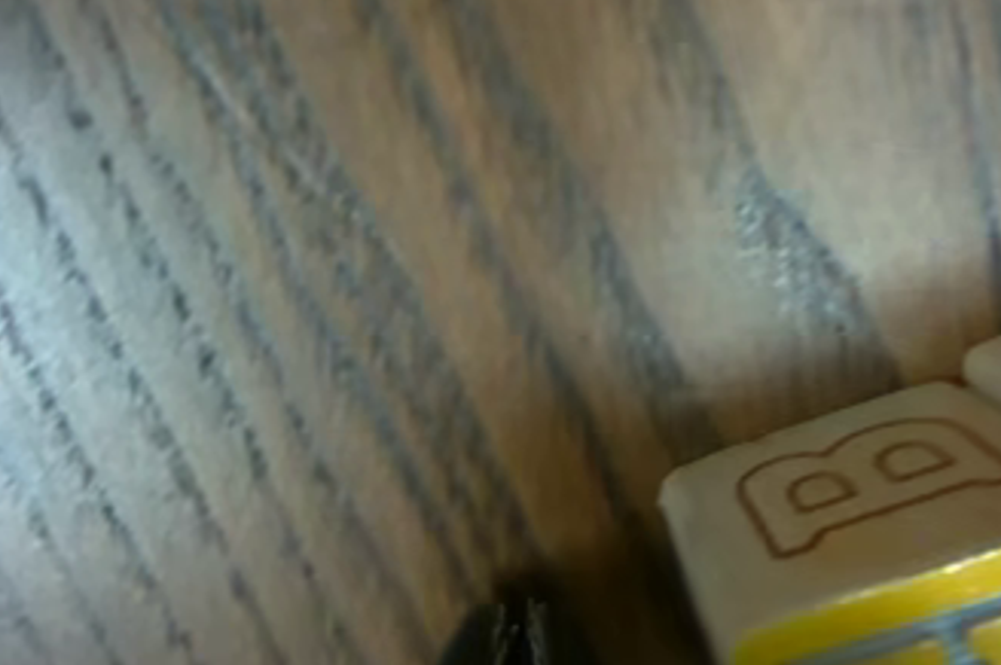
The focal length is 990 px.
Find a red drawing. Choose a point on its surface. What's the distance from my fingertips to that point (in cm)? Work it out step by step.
Where the fingertips would meet: pixel (511, 657), depth ≈ 9.5 cm
Red drawing: pixel (892, 465), depth ≈ 7.9 cm
Forward = object depth - fingertip depth = 7.9 - 9.5 = -1.6 cm
Right of the fingertips ≈ 3.1 cm
Down from the fingertips ≈ -2.1 cm
Distance = sqrt(forward^2 + right^2 + down^2) = sqrt((-1.6)^2 + 3.1^2 + (-2.1)^2) = 4.1 cm
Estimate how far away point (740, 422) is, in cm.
9.3
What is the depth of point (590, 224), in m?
0.090
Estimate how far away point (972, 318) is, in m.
0.091
